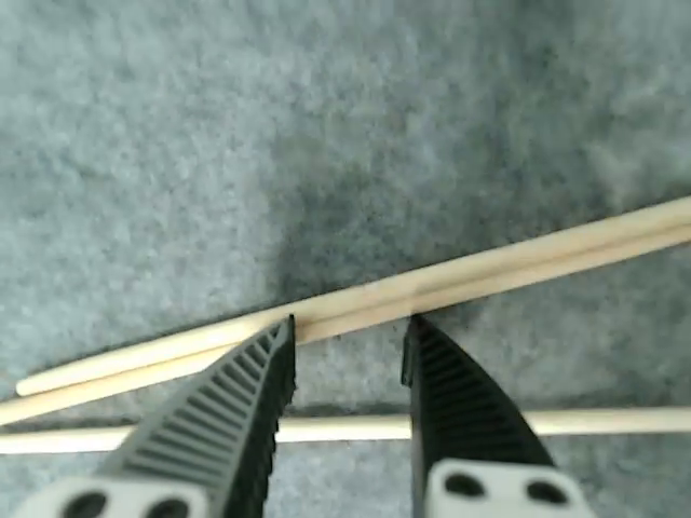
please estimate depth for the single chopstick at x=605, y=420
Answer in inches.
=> 5.5
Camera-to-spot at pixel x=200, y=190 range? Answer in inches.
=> 5.1
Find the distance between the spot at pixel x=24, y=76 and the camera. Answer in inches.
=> 4.8
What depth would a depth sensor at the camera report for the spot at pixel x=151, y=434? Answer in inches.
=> 3.4
